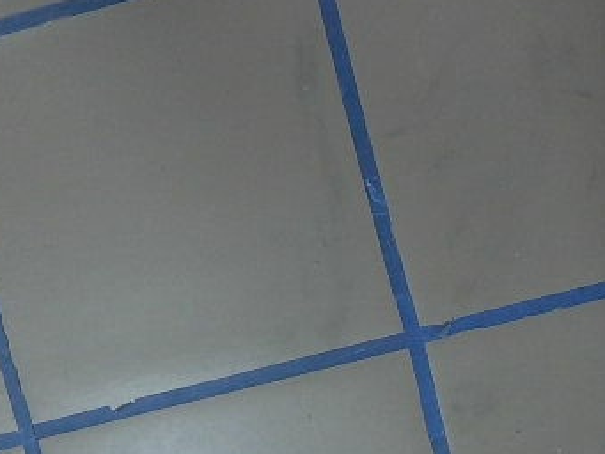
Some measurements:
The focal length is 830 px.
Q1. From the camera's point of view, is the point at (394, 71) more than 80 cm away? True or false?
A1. False.

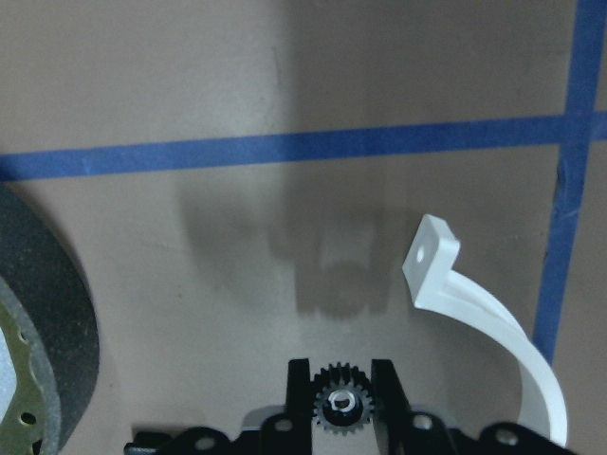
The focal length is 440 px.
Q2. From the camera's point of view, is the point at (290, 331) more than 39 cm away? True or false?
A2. False.

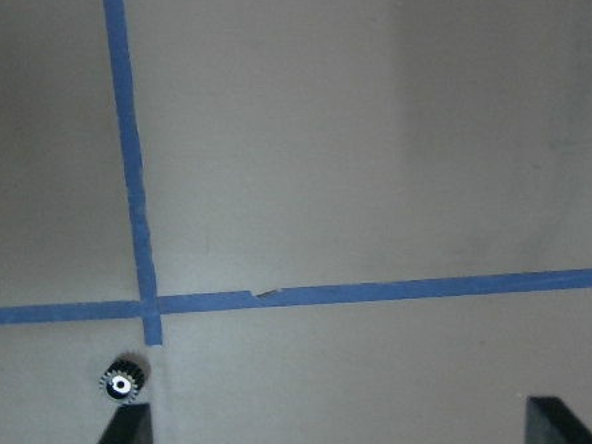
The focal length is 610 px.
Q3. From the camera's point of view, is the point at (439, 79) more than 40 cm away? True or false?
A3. False.

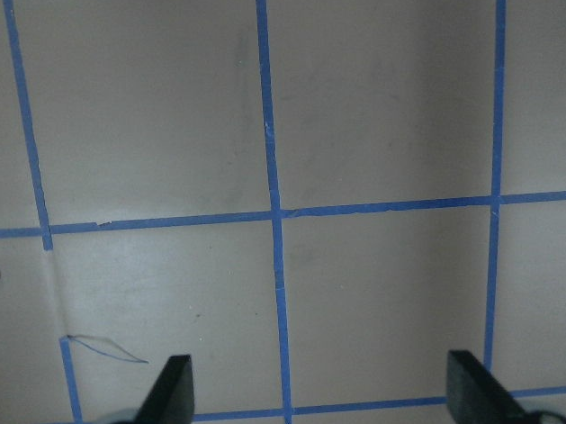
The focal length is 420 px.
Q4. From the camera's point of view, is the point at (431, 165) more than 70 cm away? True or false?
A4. False.

